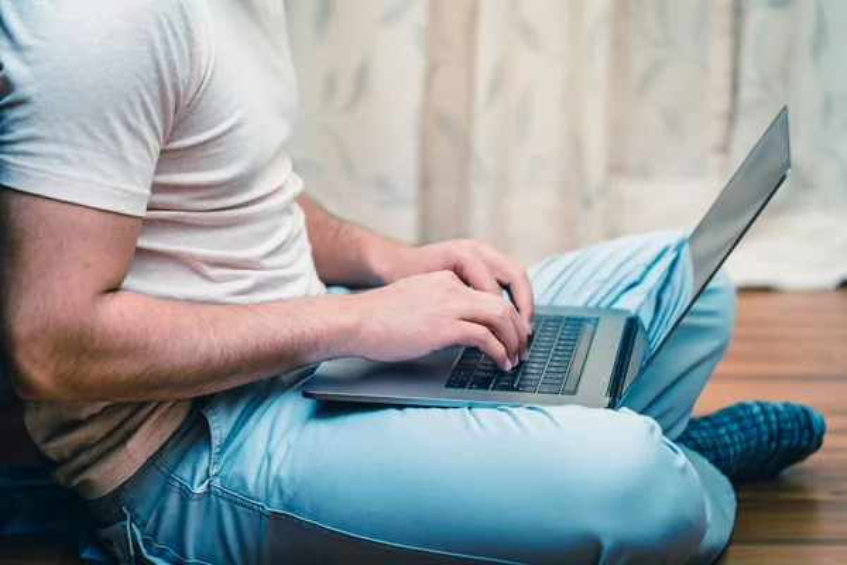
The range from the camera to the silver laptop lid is 1.45 m.
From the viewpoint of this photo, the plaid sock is 1.61 m away.
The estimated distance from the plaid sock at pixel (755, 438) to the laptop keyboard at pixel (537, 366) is 0.30 m.
